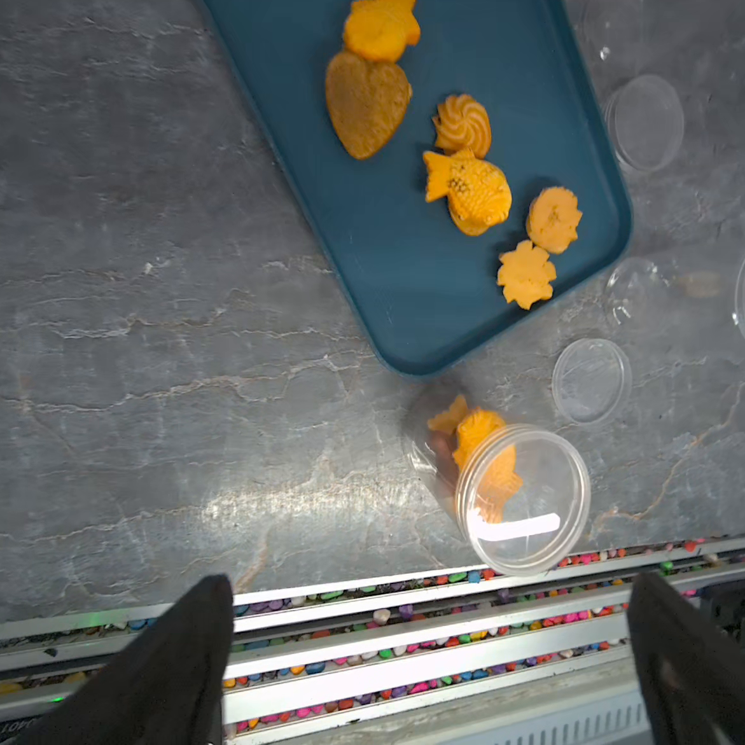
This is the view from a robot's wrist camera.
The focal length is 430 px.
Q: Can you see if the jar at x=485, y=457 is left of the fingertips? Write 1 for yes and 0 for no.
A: 0
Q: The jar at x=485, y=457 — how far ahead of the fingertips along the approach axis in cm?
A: approximately 8.9 centimeters
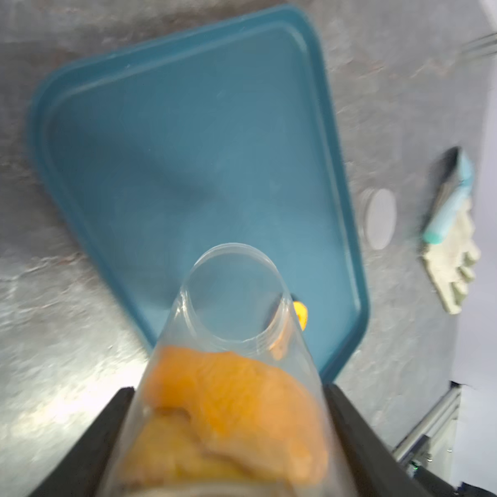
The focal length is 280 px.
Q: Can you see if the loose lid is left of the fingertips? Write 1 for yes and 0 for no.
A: 0
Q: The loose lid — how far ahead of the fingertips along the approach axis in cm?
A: approximately 23.3 centimeters
